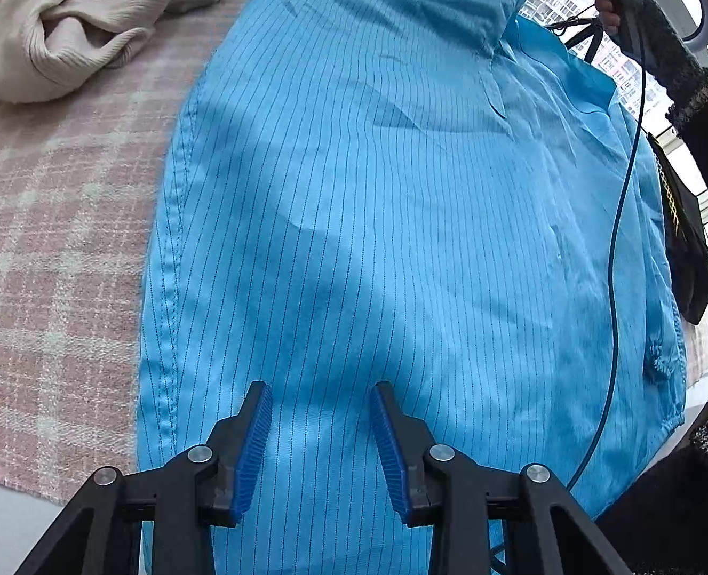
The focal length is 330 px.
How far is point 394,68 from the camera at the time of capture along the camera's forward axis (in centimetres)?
22.0

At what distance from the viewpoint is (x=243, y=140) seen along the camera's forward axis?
144 mm

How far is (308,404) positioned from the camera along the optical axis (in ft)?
0.404

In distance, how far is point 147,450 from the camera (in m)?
0.096

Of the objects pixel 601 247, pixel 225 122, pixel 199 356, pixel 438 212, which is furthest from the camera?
pixel 601 247

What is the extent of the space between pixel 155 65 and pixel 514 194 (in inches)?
10.46

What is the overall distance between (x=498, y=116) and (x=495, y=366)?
0.724 ft

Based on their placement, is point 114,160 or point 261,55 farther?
point 261,55

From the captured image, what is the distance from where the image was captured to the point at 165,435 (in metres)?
0.101

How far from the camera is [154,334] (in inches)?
4.37

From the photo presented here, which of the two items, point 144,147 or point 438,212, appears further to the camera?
point 438,212

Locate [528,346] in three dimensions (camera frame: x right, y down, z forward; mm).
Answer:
(104, 33, 174)

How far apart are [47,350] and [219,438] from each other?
0.095 meters

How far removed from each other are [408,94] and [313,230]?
150 mm

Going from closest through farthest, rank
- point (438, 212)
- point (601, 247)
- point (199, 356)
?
point (199, 356) < point (438, 212) < point (601, 247)

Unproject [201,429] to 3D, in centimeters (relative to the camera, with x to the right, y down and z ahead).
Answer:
(-5.7, 5.3, 10.7)

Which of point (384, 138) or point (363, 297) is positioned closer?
point (363, 297)

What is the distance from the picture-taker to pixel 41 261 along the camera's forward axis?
0.102m

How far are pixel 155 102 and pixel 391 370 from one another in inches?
7.68

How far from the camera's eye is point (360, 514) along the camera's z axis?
4.51 inches

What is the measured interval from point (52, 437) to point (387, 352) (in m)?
0.150

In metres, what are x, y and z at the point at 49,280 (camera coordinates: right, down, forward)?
(-0.135, -0.006, 0.102)

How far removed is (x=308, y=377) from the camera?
0.411 ft
